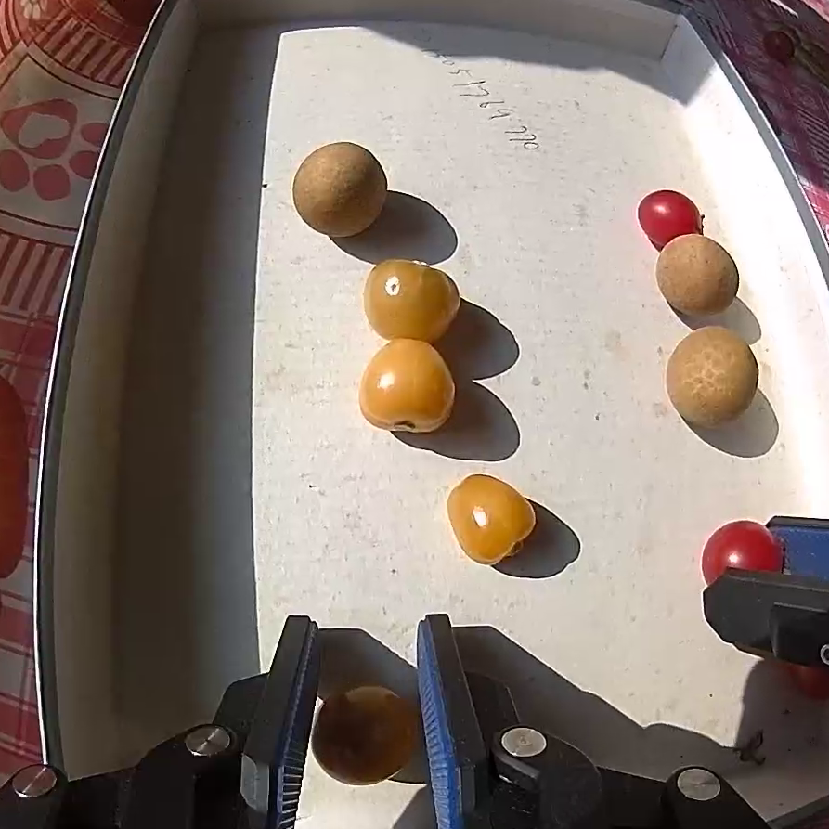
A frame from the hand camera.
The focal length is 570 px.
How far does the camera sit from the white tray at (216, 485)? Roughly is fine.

0.13 metres.

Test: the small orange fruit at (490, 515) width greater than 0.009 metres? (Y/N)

Y.

